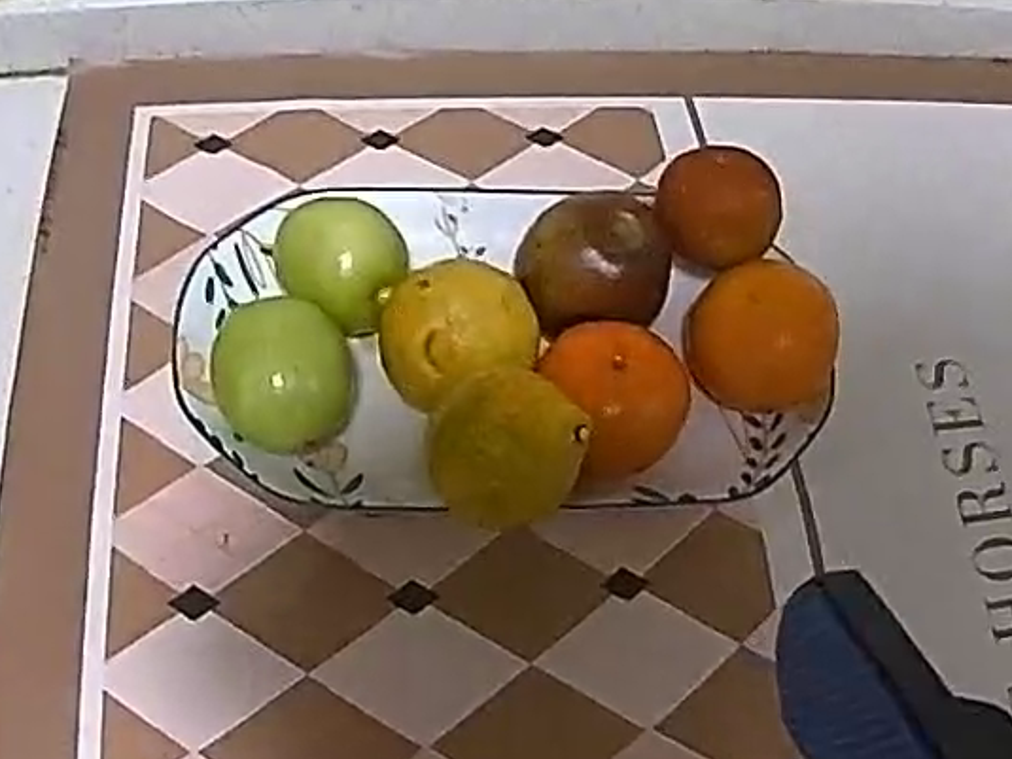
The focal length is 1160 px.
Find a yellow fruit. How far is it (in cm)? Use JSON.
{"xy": [456, 318], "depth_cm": 43.1}
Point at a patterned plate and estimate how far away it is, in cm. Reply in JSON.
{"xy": [731, 457], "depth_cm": 45.0}
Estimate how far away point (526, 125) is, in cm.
58.3
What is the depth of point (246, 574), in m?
0.434
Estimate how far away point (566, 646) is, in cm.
41.6
